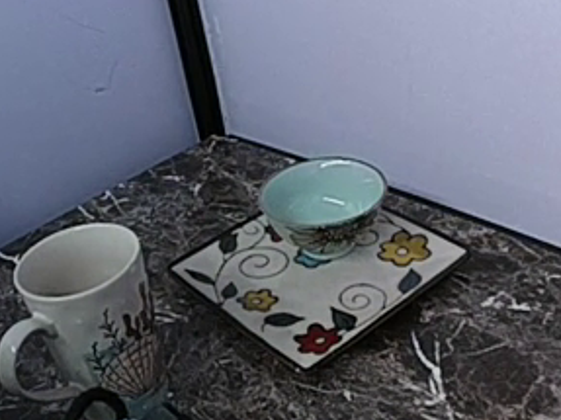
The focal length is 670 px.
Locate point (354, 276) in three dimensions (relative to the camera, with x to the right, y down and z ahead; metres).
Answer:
(0.067, 0.059, 0.599)

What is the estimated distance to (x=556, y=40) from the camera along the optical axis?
548 millimetres

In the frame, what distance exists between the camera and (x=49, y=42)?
2.537 feet

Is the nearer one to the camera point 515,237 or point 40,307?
point 40,307

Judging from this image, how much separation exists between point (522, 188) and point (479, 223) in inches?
2.22

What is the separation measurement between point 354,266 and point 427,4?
26.3cm

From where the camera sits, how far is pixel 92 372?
0.446 meters

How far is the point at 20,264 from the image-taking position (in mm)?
448

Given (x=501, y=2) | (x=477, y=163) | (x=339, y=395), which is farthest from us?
(x=477, y=163)

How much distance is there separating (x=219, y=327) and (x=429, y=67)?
33.1cm

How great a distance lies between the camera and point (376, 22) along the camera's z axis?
2.253 feet

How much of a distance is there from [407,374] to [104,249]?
25.0cm

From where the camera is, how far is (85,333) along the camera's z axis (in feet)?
1.393

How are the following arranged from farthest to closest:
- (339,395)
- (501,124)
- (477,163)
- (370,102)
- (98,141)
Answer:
(98,141) → (370,102) → (477,163) → (501,124) → (339,395)

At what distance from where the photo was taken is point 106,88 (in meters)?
0.849

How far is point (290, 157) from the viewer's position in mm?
846

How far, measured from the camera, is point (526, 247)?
61.8 cm

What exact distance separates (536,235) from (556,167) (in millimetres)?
81

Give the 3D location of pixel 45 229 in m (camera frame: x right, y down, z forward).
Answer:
(-0.281, 0.024, 0.770)

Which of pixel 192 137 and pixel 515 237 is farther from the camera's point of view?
pixel 192 137

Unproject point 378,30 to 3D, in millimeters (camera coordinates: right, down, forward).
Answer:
(107, -187, 689)

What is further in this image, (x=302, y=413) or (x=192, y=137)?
(x=192, y=137)

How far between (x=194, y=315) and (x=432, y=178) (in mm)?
306
